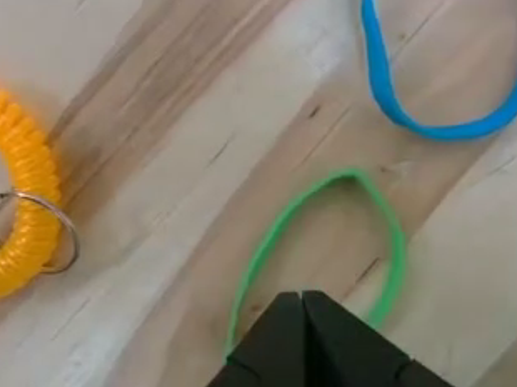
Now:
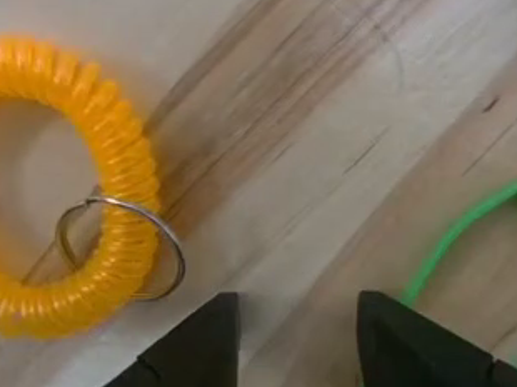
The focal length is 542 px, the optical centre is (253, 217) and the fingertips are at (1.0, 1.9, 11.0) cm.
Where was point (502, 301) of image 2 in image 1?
[340, 266]
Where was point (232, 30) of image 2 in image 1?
[110, 62]
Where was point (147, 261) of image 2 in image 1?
[52, 239]
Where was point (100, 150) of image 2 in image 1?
[9, 155]
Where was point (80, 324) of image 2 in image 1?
[3, 291]
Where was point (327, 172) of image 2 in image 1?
[191, 169]
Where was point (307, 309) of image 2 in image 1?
[186, 275]
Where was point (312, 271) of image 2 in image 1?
[187, 245]
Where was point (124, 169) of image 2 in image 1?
[29, 169]
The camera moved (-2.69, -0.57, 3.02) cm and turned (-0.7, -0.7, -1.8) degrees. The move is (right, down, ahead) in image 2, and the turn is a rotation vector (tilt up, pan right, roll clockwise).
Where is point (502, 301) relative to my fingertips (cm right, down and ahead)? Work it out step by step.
In image 1: (340, 266)
Lens distortion: small
With the camera's turn undone = (340, 266) rotated by (0.7, 0.7, 1.8) degrees = (345, 262)
Disparity in x = 345 - 502 = -157 px
Pixels from centre = 345 - 253 = 92 px
Depth = (focal length · move right - pixels from centre · move ahead) / disparity = (542 · (-2.69) - 92 · 3.02) / (-157) = (-1457.98 - 277.84) / (-157) = -1735.82 / (-157) = 11.1 cm
Right of the camera = (x - centre x) · depth / focal length = (502 - 253) · 11.1 / 542 = 5.1 cm
Down from the camera = (y - centre y) · depth / focal length = (301 - 217) · 11.1 / 542 = 1.7 cm
From the fingertips = (right, down, depth) - fingertips = (5.1, 1.7, 11.1) - (1.0, 1.9, 11.0) = (4.1, -0.2, 0.1) cm
Would closing now pinch that exact spot? maybe
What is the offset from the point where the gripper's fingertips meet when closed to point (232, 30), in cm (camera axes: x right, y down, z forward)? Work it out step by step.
In image 1: (110, 62)
Lens distortion: small
With the camera's turn undone = (110, 62) rotated by (0.7, 0.7, 1.8) degrees = (122, 51)
Disparity in x = 122 - 232 = -110 px
Pixels from centre = 122 - 253 = -131 px
Depth = (focal length · move right - pixels from centre · move ahead) / disparity = (542 · (-2.69) - (-131) · 3.02) / (-110) = (-1457.98 - (-395.62)) / (-110) = -1062.36 / (-110) = 9.7 cm
Right of the camera = (x - centre x) · depth / focal length = (232 - 253) · 9.7 / 542 = -0.4 cm
Down from the camera = (y - centre y) · depth / focal length = (30 - 217) · 9.7 / 542 = -3.3 cm
From the fingertips = (right, down, depth) - fingertips = (-0.4, -3.3, 9.7) - (1.0, 1.9, 11.0) = (-1.4, -5.2, -1.3) cm
Would closing now pinch that exact spot? no
